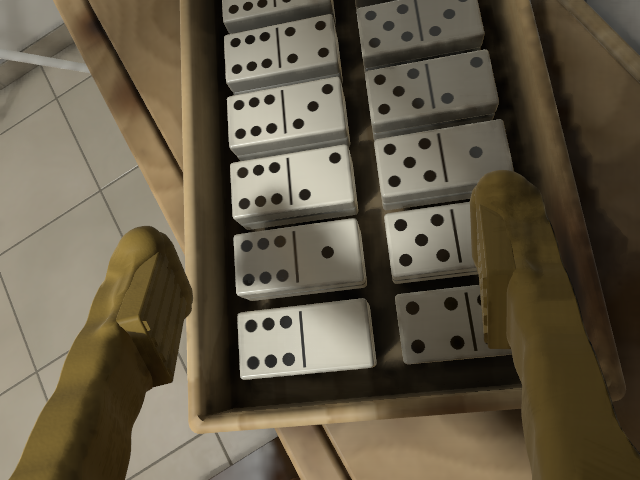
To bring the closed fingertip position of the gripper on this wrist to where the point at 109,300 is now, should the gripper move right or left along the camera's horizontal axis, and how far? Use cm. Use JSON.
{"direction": "left", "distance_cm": 5.1}

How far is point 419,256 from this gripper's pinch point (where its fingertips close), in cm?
4.7

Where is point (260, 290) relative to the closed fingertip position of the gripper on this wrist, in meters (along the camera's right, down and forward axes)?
(-0.022, 0.017, 0.038)

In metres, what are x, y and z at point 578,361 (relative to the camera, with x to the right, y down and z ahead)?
(0.040, 0.019, 0.073)

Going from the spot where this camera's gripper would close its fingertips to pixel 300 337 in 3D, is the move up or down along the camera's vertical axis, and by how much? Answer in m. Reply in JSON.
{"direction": "down", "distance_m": 0.033}

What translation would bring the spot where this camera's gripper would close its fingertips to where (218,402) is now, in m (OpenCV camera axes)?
(-0.037, 0.057, 0.035)

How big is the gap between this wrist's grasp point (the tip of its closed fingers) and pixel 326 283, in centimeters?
3.8

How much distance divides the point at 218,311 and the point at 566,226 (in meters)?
0.127

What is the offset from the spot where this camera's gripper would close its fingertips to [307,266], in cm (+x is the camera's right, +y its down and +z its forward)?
(-0.5, 0.8, 3.7)

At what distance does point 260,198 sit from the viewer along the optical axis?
0.183 meters

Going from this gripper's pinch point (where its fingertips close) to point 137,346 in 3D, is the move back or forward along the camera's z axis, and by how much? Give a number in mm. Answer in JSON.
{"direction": "back", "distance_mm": 28}

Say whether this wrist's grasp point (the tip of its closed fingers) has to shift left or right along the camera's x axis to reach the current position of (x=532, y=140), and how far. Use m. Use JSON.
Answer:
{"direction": "right", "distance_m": 0.078}

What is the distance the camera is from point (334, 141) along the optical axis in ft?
0.636

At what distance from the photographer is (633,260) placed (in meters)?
0.176

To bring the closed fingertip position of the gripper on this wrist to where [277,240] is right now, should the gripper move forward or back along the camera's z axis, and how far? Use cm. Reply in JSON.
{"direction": "forward", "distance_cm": 4.2}

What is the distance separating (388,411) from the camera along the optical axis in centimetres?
14.5

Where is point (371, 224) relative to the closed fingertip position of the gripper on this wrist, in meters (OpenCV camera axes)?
(0.020, -0.008, 0.056)

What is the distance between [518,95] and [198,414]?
0.166 meters

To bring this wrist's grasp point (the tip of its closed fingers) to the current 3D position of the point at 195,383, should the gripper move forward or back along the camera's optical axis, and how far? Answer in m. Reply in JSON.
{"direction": "forward", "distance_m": 0.022}

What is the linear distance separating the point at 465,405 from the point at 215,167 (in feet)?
0.436
